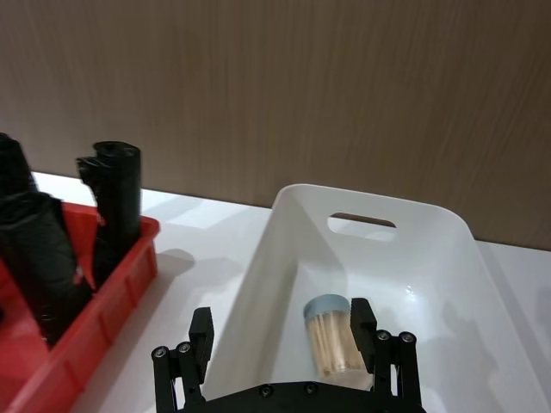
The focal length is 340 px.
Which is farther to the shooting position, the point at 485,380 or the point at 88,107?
the point at 88,107

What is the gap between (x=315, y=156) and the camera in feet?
1.569

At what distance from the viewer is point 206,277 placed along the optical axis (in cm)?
41.1

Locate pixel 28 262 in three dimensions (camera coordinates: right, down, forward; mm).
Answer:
(-174, 40, 239)

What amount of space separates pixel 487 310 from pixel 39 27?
0.608 metres

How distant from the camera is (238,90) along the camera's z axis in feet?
1.465

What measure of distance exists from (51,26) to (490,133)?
1.913ft

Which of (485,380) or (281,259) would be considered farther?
(281,259)

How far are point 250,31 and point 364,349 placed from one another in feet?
1.252

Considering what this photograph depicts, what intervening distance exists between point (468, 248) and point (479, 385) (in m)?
0.115

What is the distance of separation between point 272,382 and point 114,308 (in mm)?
164

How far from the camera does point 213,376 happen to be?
0.625 ft

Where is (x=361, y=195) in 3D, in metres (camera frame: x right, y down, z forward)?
(0.095, -0.012, 0.372)

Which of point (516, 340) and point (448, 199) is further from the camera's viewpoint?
point (448, 199)

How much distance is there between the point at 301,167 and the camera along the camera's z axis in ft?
1.614

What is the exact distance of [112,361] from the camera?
12.44 inches

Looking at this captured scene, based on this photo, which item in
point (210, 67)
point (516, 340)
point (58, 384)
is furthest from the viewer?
point (210, 67)

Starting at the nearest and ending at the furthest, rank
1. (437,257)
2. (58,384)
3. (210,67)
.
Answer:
1. (58,384)
2. (437,257)
3. (210,67)

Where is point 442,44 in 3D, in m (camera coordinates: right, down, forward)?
(0.188, -0.181, 0.373)

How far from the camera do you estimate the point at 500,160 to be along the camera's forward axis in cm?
43.2

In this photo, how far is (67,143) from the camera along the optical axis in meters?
0.540

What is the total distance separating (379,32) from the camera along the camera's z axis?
379 mm

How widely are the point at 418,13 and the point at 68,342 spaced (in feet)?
1.483
